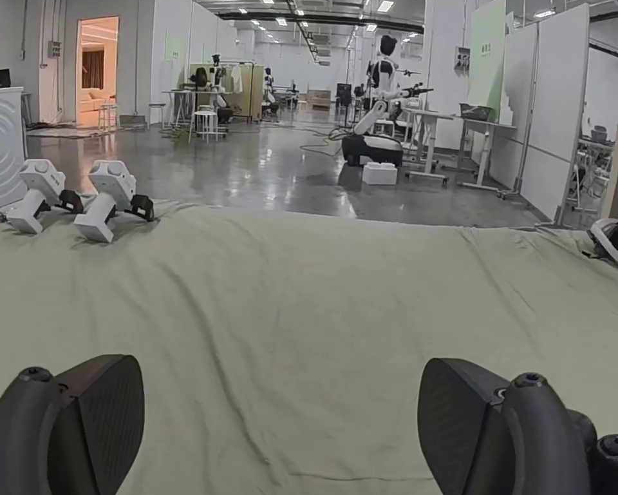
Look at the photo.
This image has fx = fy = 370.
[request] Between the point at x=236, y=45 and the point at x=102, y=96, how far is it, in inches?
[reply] It comes to 117.7 inches.
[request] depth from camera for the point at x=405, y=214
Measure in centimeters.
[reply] I'd estimate 280.5 centimeters.
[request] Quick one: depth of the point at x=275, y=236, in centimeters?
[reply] Roughly 86.6 centimeters from the viewpoint.
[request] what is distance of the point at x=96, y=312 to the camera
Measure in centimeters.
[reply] Maybe 50.5 centimeters.
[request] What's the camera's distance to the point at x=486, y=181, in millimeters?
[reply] 3910 millimeters or so.
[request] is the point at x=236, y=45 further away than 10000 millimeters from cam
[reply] no
